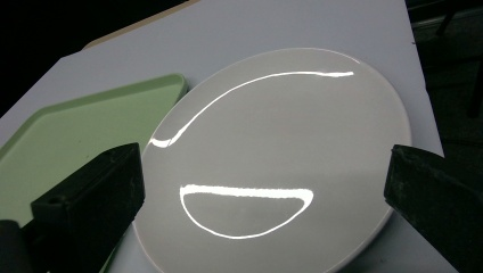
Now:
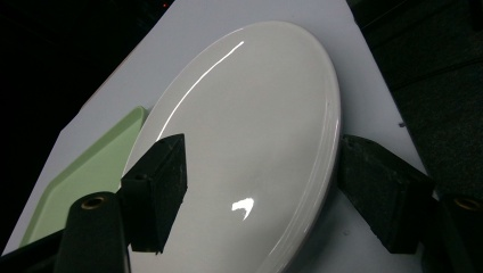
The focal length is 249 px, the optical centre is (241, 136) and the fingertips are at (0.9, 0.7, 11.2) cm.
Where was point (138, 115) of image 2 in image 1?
[175, 81]
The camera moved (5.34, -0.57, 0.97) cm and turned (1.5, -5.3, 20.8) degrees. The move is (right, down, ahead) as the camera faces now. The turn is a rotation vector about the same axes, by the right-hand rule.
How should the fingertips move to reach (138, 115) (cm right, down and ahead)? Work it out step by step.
Same point in image 1: (175, 81)
Lens distortion: small
With the camera's turn undone = (175, 81) rotated by (-1.5, 5.3, -20.8) degrees = (185, 111)
Parallax in x = 185 - 138 = 47 px
Pixels from centre = 185 - 241 = -56 px
Depth = (focal length * move right - pixels from centre * move ahead) / parallax = (249 * 5.34 - (-56) * 0.97) / 47 = (1329.66 - (-54.32)) / 47 = 1383.98 / 47 = 29.4 cm
Right of the camera = (x - centre x) * depth / focal length = (138 - 241) * 29.4 / 249 = -12.2 cm
Down from the camera = (y - centre y) * depth / focal length = (115 - 136) * 29.4 / 249 = -2.5 cm
From the fingertips = (right, down, depth) - fingertips = (-12.2, -2.5, 29.4) - (0.9, 0.7, 11.2) = (-13.1, -3.2, 18.2) cm
Between the fingers? no
